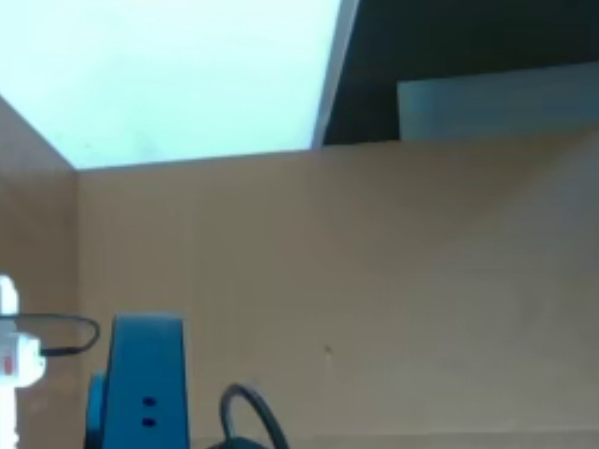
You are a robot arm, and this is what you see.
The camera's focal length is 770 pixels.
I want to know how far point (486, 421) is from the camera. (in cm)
107.6 centimetres.
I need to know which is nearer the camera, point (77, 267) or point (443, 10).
Point (77, 267).
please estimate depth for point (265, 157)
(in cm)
115.2 centimetres.
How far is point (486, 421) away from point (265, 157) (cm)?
46.7 centimetres.
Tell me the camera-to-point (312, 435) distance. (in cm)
107.0 centimetres.
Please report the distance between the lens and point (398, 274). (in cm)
111.2 centimetres.
